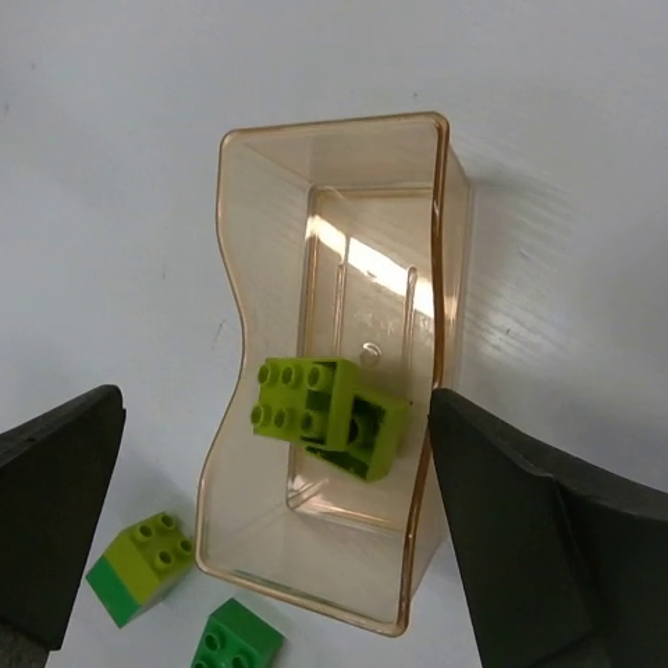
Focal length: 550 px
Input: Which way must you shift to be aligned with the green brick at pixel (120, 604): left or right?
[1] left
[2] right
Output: 1
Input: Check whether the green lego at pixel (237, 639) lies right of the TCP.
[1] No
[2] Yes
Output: 1
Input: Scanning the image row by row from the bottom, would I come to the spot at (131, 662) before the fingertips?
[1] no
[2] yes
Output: 2
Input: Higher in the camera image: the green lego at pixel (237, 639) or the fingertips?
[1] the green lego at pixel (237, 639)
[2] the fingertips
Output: 2
